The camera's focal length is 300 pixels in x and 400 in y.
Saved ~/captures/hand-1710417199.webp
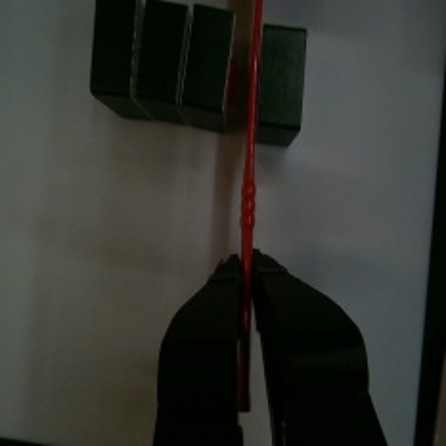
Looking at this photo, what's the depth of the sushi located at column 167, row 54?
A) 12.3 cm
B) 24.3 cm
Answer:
A
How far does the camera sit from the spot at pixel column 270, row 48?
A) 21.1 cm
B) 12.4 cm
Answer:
B
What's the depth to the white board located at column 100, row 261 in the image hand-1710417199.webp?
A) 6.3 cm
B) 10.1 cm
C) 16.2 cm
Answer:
C
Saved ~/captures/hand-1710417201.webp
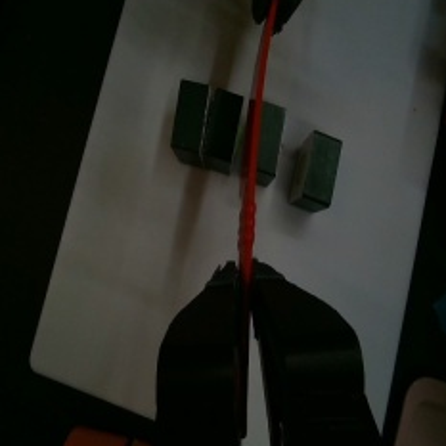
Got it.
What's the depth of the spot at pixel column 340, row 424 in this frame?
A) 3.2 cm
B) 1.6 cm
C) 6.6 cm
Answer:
C
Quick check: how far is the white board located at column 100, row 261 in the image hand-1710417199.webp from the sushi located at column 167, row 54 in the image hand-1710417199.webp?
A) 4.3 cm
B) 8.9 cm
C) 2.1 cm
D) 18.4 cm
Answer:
B
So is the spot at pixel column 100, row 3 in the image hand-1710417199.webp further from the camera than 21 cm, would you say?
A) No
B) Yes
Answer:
A
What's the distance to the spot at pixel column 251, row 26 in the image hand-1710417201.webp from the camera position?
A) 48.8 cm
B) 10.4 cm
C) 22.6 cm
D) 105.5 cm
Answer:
C
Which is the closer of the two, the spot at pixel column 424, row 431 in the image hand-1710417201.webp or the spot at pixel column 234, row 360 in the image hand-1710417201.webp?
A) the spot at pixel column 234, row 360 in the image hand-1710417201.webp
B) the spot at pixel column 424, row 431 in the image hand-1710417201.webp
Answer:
A
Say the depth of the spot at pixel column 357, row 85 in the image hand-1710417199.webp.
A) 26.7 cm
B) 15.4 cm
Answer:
B
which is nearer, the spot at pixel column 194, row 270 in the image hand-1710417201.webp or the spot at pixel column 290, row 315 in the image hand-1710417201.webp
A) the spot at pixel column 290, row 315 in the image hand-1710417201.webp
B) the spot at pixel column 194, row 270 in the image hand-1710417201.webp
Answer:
A
